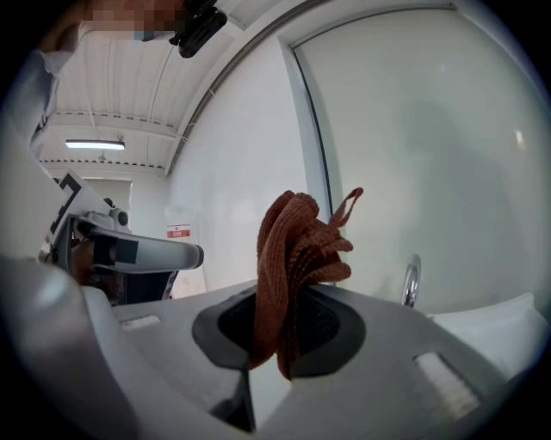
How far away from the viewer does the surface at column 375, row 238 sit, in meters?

Around 0.407 meters.

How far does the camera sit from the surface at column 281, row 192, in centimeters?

Around 50.0 centimeters.

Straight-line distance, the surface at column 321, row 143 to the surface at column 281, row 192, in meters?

Around 0.320 meters.

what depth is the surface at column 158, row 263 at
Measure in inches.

Around 3.1 inches.

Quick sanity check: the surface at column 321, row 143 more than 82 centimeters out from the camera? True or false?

False.

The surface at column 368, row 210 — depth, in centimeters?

Around 42.8 centimeters.

